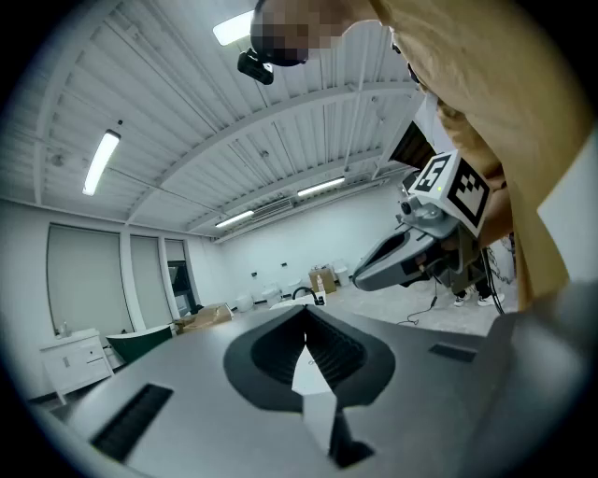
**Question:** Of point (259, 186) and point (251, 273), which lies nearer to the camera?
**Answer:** point (259, 186)

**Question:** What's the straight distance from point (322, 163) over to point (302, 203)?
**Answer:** 5.4 ft

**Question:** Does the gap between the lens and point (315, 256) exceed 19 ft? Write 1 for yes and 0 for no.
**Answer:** 0

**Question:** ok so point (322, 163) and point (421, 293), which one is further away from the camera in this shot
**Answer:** point (322, 163)

